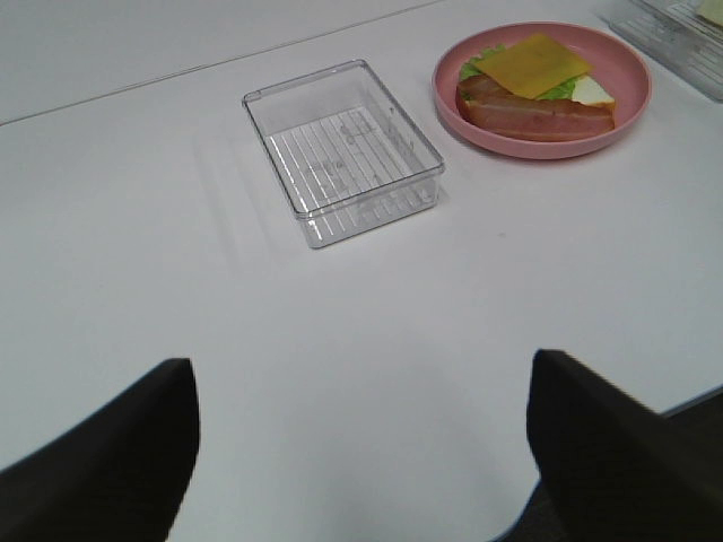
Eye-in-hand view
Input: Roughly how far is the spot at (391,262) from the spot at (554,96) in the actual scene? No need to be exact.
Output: ~24 centimeters
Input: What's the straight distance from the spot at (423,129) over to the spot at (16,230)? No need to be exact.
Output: ~40 centimeters
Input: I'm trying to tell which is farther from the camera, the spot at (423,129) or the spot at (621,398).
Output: the spot at (423,129)
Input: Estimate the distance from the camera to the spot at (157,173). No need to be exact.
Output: ~56 centimeters
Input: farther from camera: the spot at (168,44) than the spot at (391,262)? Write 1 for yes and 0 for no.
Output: 1
